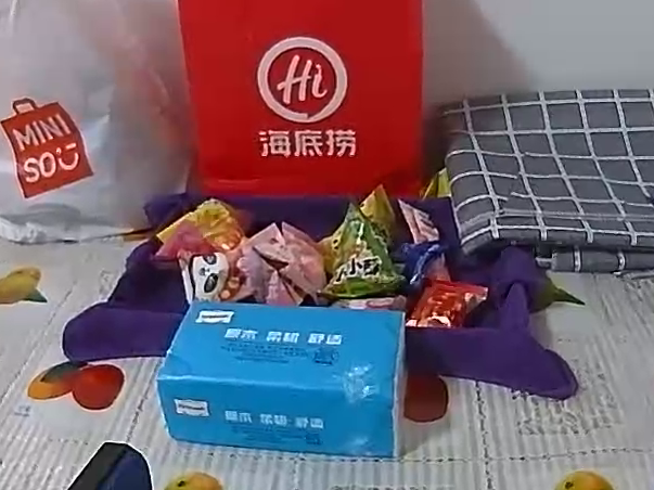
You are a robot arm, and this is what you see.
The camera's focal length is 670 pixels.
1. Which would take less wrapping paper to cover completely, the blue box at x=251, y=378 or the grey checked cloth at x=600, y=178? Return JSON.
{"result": "the blue box"}
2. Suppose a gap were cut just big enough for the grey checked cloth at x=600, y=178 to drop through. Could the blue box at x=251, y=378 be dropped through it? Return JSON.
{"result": "yes"}
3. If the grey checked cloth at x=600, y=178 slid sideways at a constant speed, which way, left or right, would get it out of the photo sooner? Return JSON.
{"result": "right"}
